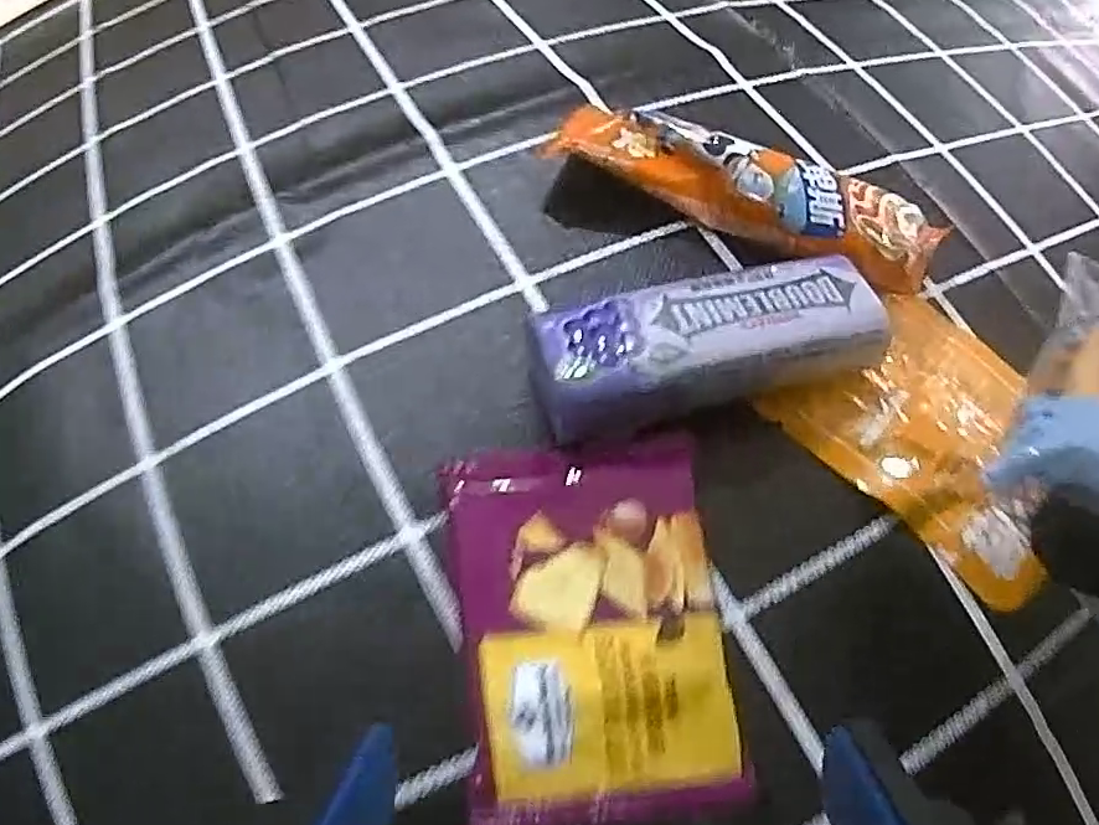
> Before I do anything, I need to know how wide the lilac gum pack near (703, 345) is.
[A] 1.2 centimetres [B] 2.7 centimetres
[B]
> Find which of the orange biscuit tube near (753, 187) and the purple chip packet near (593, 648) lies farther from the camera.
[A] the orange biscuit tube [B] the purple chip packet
[A]
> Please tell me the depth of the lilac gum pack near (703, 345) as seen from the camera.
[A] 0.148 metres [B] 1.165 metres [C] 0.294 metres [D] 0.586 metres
[A]
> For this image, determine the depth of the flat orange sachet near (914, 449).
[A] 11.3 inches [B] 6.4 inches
[B]
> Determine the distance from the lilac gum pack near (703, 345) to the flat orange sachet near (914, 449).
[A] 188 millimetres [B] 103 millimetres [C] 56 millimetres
[C]
